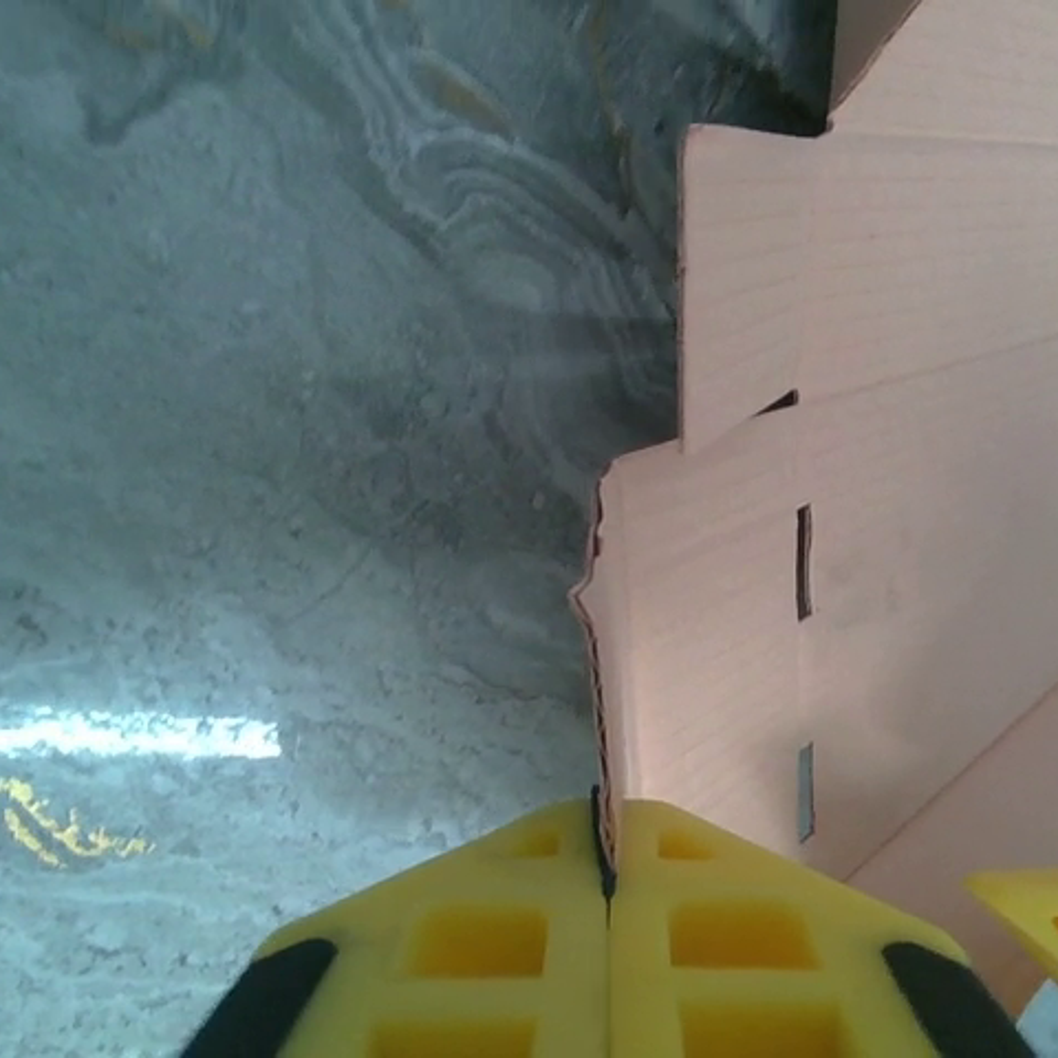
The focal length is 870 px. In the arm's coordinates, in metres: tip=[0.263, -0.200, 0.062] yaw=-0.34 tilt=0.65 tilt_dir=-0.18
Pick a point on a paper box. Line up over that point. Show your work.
Paper box: at (937, 530)
Spot straight below the gripper: (407, 668)
Error right in the image ≈ 0.113 m
Error up in the image ≈ 0.003 m
Image right, in the arm's axes = (cos(yaw), sin(yaw)) = (cos(-0.34), sin(-0.34)) = (0.943, -0.333)
Image up, in the arm's axes = (-sin(yaw), cos(yaw)) = (0.333, 0.943)
Move = error right * image right + error up * image up = 0.113 * (0.943, -0.333) + 0.003 * (0.333, 0.943) = (0.108, -0.035) m
New position = tip + move = (0.263, -0.200) + (0.108, -0.035) = (0.371, -0.235) m
Distance to move = sqrt(0.108^2 + (-0.035)^2) = 0.114 m
Lined up before moving (within 0.02 m)? 0.114 >= 0.02, so no
